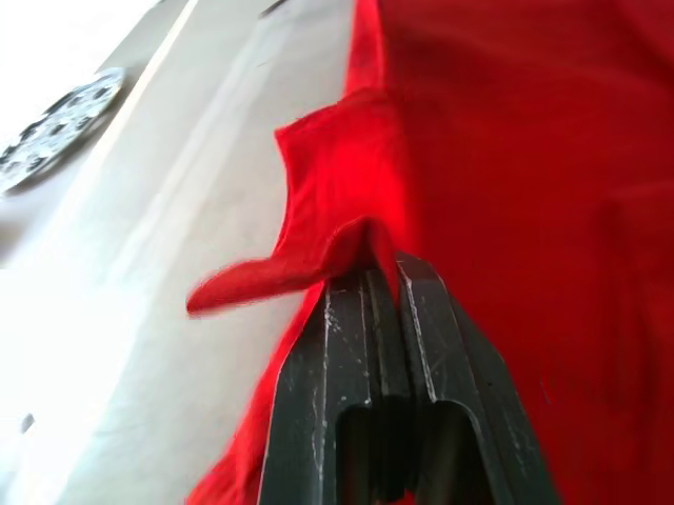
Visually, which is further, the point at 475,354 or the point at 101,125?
the point at 101,125

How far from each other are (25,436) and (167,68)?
39.6 centimetres

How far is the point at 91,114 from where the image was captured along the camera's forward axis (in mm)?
456

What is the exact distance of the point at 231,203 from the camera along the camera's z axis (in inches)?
9.69

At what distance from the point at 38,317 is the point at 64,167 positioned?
0.218 metres

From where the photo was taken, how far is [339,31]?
0.321 metres

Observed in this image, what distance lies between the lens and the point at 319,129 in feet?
0.633

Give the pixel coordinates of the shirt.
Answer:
(495, 159)

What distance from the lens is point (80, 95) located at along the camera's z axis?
0.526 m

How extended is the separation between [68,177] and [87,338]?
0.234m

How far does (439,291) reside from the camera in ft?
0.227

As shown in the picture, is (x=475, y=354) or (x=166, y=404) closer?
(x=475, y=354)

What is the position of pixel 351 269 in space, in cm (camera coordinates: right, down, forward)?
(0.2, 0.3, 7.6)

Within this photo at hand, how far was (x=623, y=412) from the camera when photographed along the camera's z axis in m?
0.111

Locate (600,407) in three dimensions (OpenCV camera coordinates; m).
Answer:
(0.072, 0.043, 0.113)

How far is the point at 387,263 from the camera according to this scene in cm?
7.6

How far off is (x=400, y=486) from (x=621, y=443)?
8.1cm

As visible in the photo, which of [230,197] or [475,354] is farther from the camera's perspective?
[230,197]
